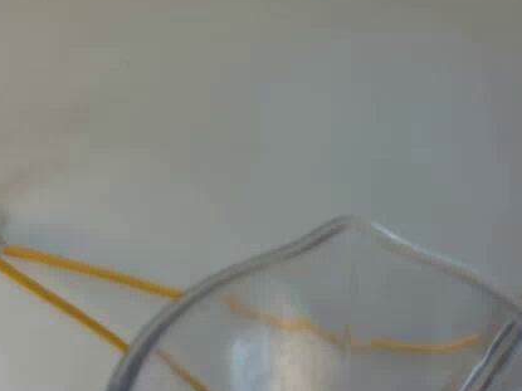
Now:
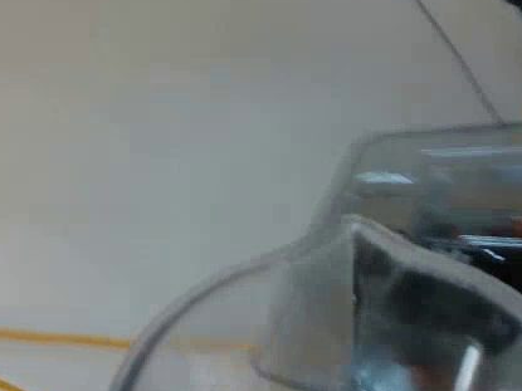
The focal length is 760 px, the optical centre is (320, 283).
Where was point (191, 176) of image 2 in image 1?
[350, 143]
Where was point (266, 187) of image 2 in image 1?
[429, 171]
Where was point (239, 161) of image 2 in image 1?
[407, 136]
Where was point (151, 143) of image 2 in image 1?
[315, 98]
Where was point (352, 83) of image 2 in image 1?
out of view
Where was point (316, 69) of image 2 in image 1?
[519, 46]
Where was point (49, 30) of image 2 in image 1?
out of view
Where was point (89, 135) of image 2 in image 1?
[251, 76]
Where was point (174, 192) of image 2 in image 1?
[327, 157]
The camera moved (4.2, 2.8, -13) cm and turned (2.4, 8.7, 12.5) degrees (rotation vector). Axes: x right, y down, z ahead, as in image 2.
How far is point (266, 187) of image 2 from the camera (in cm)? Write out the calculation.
Same point in image 1: (429, 171)
Lens distortion: small
With the camera's turn undone = (429, 171) rotated by (-2.4, -8.7, -12.5) degrees = (291, 196)
Disparity in x = 291 - 266 = 25 px
Pixels from centre = 291 - 320 = -29 px
Depth = (focal length * move right - pixels from centre * move ahead) / disparity = (760 * 4.2 - (-29) * (-13)) / 25 = (3192 - 377) / 25 = 2815 / 25 = 112.6 cm
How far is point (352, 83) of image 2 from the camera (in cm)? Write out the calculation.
Same point in image 1: out of view, so can't triangulate
Depth by eye ≈ 116.8 cm
